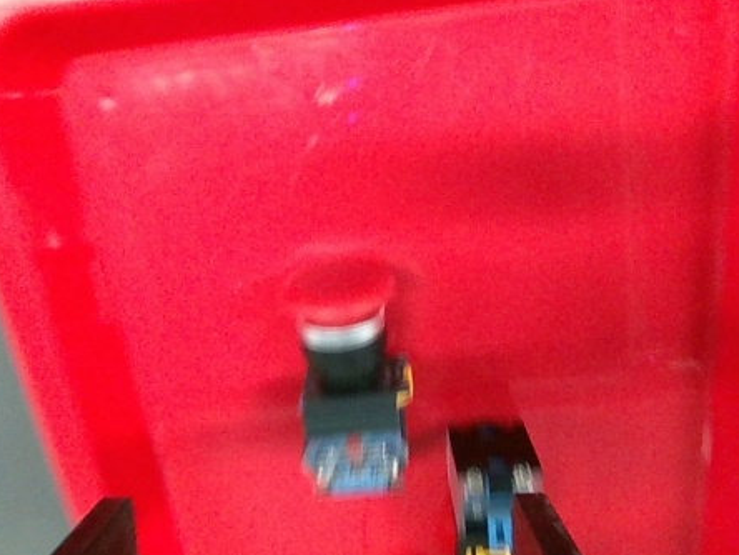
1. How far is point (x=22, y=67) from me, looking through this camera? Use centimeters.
19.5 cm.
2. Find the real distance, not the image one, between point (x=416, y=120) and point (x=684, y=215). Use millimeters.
98 mm.
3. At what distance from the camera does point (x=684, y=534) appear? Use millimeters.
264 mm.
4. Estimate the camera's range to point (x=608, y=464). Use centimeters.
25.4 cm.
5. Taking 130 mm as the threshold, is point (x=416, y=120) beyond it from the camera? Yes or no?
Yes.
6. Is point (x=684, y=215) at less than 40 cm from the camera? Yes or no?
Yes.
